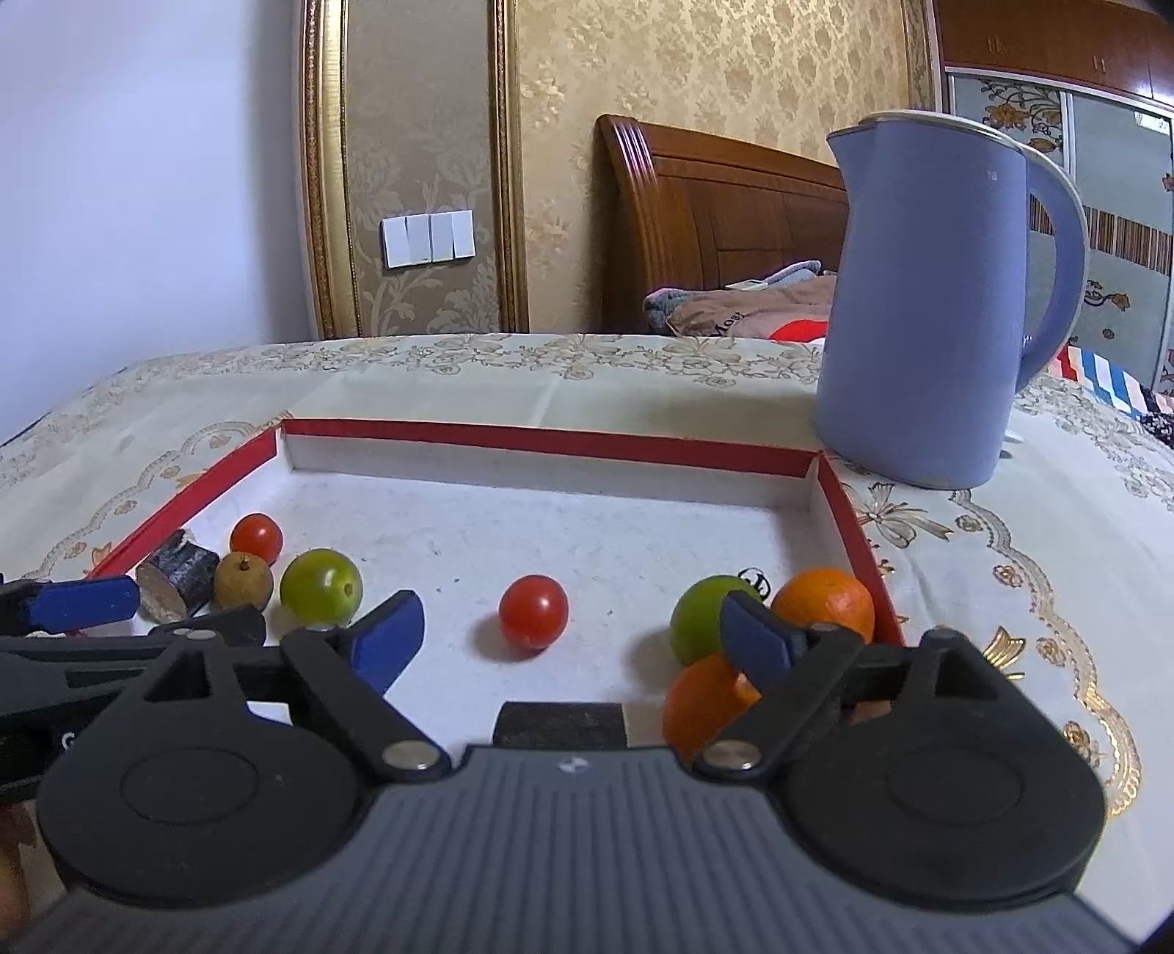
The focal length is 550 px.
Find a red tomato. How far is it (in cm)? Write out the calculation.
Pixel: (532, 610)
Opposite edges: (533, 575), (533, 650)
Span in the image = 650 - 575 = 75 px
Physical span ≈ 2.7 cm
Distance from the camera = focal length × physical span / span in the image = 550 × 2.7 / 75 = 19.8 cm
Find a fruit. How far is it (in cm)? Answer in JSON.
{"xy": [320, 584], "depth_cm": 18.8}
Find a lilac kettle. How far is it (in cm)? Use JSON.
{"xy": [927, 352], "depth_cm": 27.0}
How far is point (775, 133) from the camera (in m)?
1.383
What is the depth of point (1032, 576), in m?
0.204
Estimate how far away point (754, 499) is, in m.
0.269
